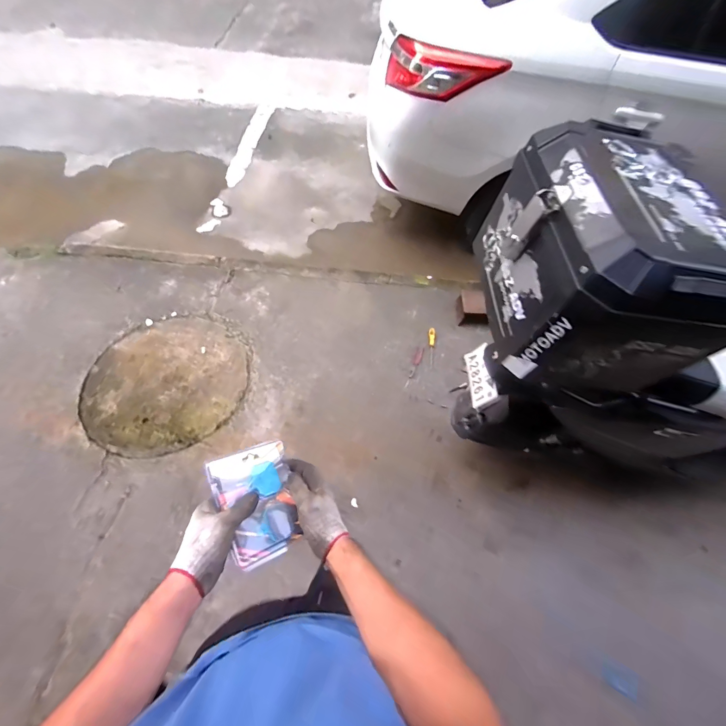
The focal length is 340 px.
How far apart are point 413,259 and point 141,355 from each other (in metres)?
1.80

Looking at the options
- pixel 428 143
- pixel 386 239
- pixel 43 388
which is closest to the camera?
pixel 43 388

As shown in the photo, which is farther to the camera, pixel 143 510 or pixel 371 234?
pixel 371 234

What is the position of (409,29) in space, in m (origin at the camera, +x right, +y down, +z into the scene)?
(0.244, -1.767, 1.794)

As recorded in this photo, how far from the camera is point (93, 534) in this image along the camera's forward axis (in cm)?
133.9

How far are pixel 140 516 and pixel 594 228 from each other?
1747 millimetres

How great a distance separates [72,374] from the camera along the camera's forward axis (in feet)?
5.65

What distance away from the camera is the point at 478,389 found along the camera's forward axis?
3.413ft

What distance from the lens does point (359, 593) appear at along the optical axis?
0.43 metres

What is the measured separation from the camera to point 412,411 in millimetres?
1682

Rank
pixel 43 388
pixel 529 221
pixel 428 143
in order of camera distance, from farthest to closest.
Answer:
1. pixel 428 143
2. pixel 43 388
3. pixel 529 221

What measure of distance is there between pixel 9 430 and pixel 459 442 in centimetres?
202.2

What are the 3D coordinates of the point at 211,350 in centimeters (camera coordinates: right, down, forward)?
(-80.2, -6.5, 179.2)

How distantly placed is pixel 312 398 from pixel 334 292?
740 mm

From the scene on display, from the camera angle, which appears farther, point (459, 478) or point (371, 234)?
point (371, 234)

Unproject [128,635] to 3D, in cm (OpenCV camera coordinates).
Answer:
(-25.1, 29.2, 36.3)

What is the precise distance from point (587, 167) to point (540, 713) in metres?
1.99

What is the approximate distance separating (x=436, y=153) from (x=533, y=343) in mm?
1903

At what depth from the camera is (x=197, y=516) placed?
464 mm

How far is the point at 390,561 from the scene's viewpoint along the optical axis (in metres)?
1.39

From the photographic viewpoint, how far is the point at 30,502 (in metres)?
1.34

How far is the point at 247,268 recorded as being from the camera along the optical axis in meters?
2.17

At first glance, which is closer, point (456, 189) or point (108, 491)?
point (108, 491)
